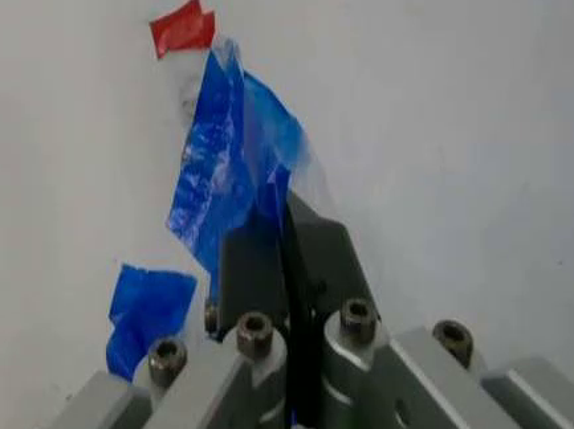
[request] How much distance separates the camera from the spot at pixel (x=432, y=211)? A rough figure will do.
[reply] 34 cm
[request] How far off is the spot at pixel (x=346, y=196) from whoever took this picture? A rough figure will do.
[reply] 35 cm
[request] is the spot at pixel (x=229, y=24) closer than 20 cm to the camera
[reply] No
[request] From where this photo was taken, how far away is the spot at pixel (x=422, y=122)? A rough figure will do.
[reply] 33 cm
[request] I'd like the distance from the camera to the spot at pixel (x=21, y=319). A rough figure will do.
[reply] 46 cm
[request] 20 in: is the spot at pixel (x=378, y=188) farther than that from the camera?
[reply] No
